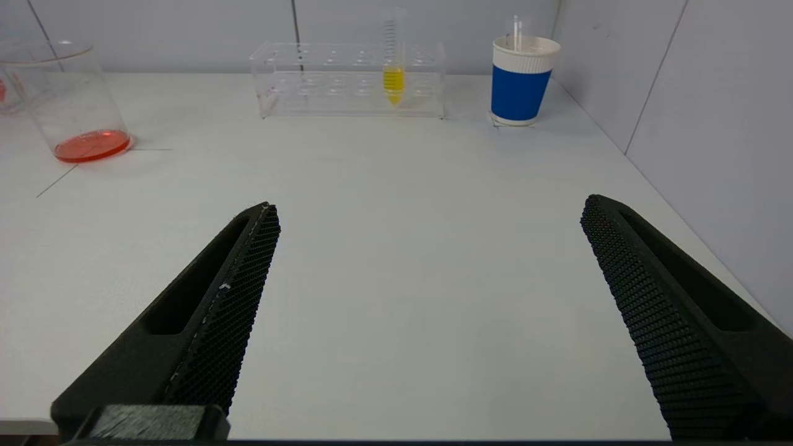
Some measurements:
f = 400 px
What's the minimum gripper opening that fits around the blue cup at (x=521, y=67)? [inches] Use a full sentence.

The blue cup at (x=521, y=67) has a width of 2.5in.

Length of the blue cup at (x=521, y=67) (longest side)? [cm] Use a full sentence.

Physically, the blue cup at (x=521, y=67) is about 10.7cm in length.

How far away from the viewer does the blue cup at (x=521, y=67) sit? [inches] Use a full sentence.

From where the picture was taken, the blue cup at (x=521, y=67) is about 17.8in away.

